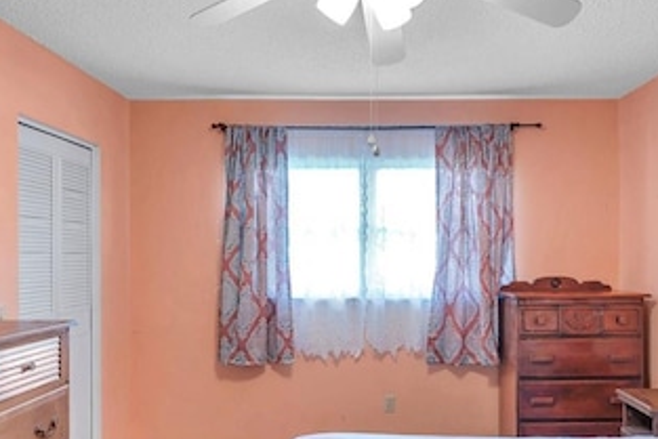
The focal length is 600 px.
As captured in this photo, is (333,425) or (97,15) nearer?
(97,15)

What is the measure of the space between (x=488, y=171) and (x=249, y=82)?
167cm

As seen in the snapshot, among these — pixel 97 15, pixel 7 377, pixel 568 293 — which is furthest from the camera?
pixel 568 293

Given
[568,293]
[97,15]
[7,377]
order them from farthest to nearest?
[568,293], [97,15], [7,377]

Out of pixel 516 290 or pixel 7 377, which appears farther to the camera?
pixel 516 290

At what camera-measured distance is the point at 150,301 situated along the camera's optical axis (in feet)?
13.7

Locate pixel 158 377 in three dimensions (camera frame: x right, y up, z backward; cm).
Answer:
(-117, -110, -415)

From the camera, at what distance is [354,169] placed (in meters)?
4.07

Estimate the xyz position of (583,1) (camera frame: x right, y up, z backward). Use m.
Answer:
(1.06, 0.91, -2.46)

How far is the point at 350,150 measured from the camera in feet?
13.4

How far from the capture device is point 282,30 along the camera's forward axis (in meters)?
2.92

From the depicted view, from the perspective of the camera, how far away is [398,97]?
13.4ft

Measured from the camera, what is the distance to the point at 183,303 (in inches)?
164

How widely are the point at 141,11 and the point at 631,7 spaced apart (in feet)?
6.96

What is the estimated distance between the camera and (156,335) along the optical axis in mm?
4172

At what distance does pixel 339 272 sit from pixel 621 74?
214cm

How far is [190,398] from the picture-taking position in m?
4.12

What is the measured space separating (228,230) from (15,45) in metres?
1.62

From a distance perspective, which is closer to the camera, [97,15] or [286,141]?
[97,15]

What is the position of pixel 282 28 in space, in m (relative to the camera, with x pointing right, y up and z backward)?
(-0.21, 0.90, -2.90)

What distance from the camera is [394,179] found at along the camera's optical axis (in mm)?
4055

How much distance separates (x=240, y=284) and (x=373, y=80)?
159 cm

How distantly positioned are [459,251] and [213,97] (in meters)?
1.96
